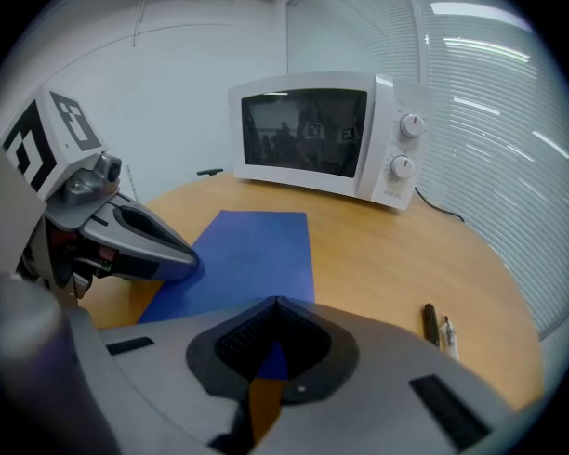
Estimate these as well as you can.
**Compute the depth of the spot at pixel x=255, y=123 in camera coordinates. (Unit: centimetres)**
27.7 cm

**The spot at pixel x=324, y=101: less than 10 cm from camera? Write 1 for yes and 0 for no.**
0

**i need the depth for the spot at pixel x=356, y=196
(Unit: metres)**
0.270 m

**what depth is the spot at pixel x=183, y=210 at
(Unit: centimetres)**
24.8 cm

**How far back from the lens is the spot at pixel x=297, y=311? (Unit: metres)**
0.084 m

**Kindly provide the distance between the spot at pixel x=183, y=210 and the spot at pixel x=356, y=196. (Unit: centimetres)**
35.9 cm

